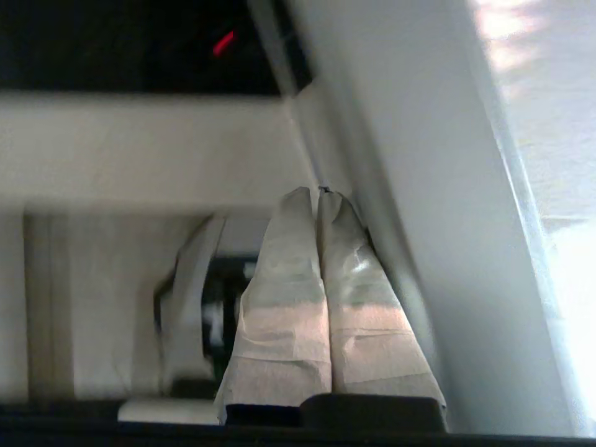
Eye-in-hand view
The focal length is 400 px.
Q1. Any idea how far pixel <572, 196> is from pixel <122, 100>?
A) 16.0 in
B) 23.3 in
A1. A

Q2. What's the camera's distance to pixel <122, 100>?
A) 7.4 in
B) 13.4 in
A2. B

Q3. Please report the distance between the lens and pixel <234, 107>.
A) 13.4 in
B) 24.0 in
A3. A

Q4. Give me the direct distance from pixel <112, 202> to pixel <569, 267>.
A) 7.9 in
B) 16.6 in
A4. B

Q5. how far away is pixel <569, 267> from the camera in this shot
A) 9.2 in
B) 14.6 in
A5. B

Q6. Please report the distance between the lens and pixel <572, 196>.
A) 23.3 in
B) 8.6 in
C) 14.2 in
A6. C

